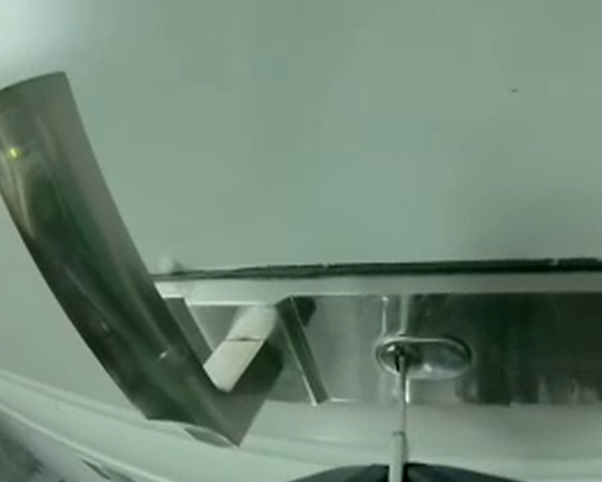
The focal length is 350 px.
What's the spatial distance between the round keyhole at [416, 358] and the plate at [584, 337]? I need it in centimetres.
6.7 cm or so.
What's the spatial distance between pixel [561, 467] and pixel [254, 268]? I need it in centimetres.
20.4 cm or so.
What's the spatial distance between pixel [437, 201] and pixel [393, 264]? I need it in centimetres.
2.9 cm or so.
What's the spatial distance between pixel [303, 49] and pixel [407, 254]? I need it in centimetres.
7.6 cm or so.
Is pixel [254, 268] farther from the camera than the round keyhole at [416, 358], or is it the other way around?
It's pixel [254, 268].
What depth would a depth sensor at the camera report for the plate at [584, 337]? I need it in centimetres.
Looks like 9.6 cm.
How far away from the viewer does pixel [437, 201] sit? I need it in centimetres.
The depth is 10.9 cm.
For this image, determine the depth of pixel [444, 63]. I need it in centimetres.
9.2 cm or so.
